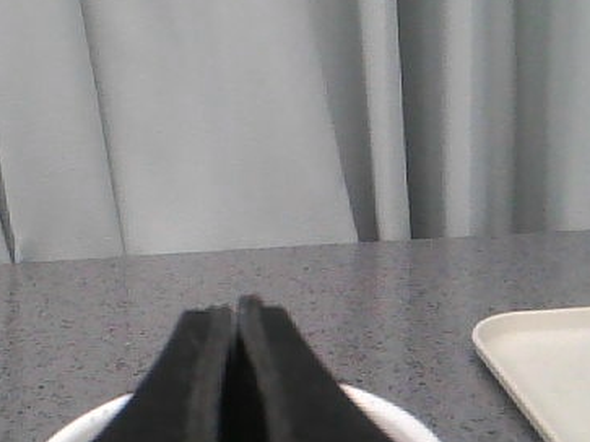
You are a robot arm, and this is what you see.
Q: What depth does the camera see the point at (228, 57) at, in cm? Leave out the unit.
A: 62
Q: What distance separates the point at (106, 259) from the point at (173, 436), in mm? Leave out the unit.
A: 571
